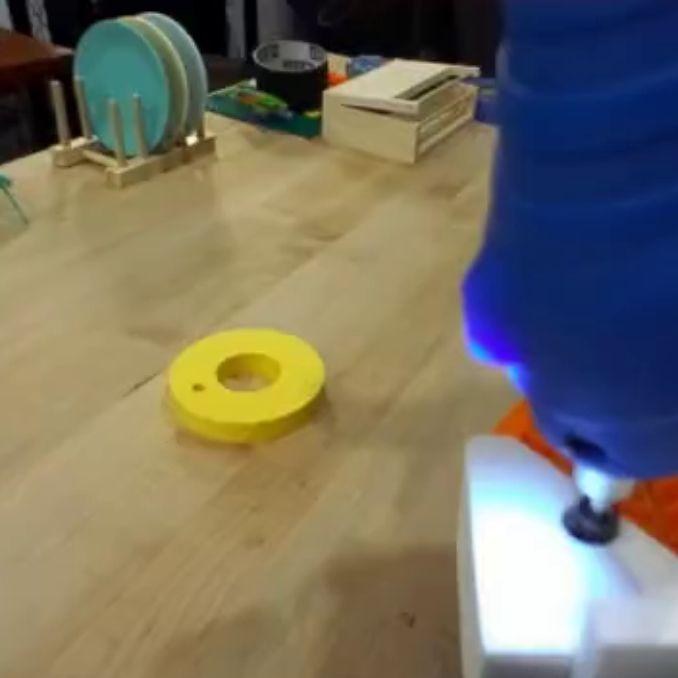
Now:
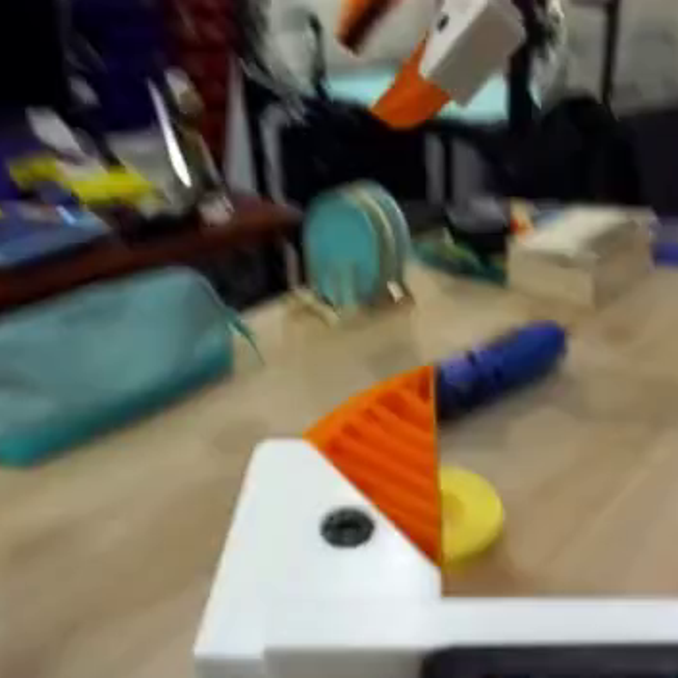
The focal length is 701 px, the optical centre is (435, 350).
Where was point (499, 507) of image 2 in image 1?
[321, 367]
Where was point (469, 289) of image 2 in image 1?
[278, 142]
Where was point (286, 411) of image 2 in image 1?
[58, 276]
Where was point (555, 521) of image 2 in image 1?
[379, 382]
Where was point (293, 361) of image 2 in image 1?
[66, 219]
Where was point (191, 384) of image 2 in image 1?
out of view
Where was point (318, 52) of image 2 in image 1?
out of view
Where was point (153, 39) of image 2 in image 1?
out of view
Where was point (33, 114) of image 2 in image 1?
out of view
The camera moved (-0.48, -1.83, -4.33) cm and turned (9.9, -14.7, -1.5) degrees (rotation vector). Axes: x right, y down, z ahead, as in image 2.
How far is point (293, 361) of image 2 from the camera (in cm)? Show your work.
In image 1: (66, 219)
Lens distortion: small
With the camera's turn undone = (66, 219) rotated by (-9.9, 14.7, 1.5) degrees = (278, 342)
Parallax in y = 342 - 361 = -19 px
Pixels from centre = 342 - 350 = -8 px
Depth = (focal length · move down - pixels from centre · move ahead) / parallax = (701 · (-1.83) - (-8) · (-4.33)) / (-19) = (-1282.83 - 34.64) / (-19) = -1317.47 / (-19) = 69.3 cm
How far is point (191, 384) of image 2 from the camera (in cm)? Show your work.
In image 1: out of view, so can't triangulate
Depth by eye ≈ 63.0 cm
